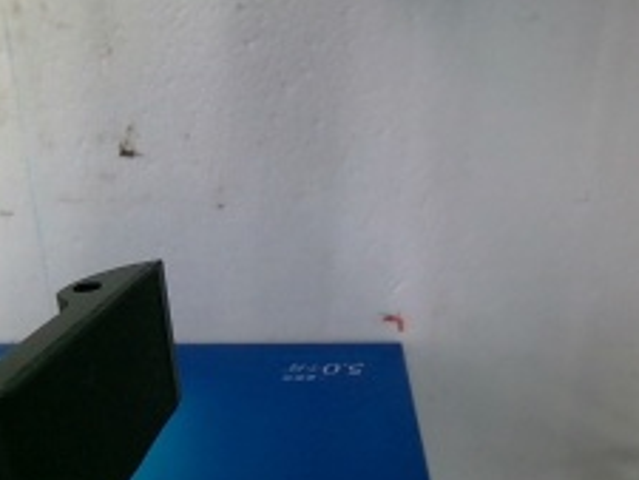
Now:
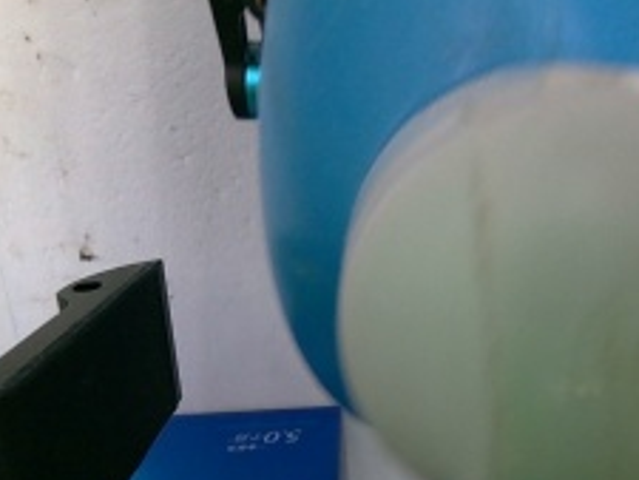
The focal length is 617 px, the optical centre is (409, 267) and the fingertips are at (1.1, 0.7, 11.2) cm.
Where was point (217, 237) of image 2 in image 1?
[279, 138]
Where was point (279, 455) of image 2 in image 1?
[341, 390]
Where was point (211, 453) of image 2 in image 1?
[262, 385]
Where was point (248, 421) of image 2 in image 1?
[303, 353]
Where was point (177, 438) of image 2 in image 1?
[223, 369]
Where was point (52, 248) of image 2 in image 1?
[89, 139]
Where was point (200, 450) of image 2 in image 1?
[250, 381]
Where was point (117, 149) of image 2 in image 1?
[173, 26]
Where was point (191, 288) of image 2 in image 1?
[246, 198]
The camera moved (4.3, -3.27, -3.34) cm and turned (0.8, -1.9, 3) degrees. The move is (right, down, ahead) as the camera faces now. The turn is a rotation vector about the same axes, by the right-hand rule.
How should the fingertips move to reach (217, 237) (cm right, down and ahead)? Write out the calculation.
In image 1: (279, 138)
Lens distortion: small
With the camera's turn undone = (279, 138) rotated by (-0.8, 1.9, -3) degrees = (294, 154)
Parallax in y = 154 - 237 = -83 px
Pixels from centre = 154 - 267 = -113 px
Depth = (focal length × move down - pixels from centre × move ahead) / parallax = (617 × (-3.27) - (-113) × (-3.34)) / (-83) = (-2017.59 - 377.42) / (-83) = -2395.01 / (-83) = 28.9 cm
Right of the camera = (x - centre x) × depth / focal length = (217 - 409) × 28.9 / 617 = -9.0 cm
Down from the camera = (y - centre y) × depth / focal length = (237 - 267) × 28.9 / 617 = -1.4 cm
Offset = (right, down, depth) - fingertips = (-9.0, -1.4, 28.9) - (1.1, 0.7, 11.2) = (-10.1, -2.1, 17.7) cm
Between the fingers? no
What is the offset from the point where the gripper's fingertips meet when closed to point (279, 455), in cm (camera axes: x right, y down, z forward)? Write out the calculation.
In image 1: (341, 390)
Lens distortion: small
With the camera's turn undone = (341, 390) rotated by (-0.8, 1.9, -3) degrees = (368, 401)
Parallax in x = 368 - 279 = 89 px
Pixels from centre = 368 - 409 = -41 px
Depth = (focal length × move right - pixels from centre × move ahead) / parallax = (617 × 4.3 - (-41) × (-3.34)) / 89 = (2653.1 - 136.94) / 89 = 2516.16 / 89 = 28.3 cm
Right of the camera = (x - centre x) × depth / focal length = (279 - 409) × 28.3 / 617 = -6.0 cm
Down from the camera = (y - centre y) × depth / focal length = (455 - 267) × 28.3 / 617 = 8.6 cm
Offset = (right, down, depth) - fingertips = (-6.0, 8.6, 28.3) - (1.1, 0.7, 11.2) = (-7.1, 7.9, 17.1) cm
Between the fingers? no
